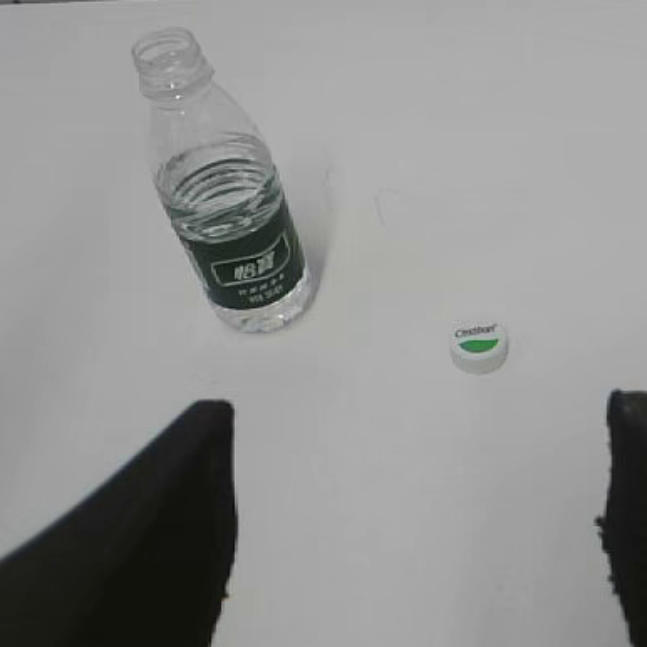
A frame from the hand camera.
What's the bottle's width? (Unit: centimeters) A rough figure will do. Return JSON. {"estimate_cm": 6}
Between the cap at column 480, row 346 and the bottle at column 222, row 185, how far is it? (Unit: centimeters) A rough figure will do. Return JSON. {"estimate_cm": 15}
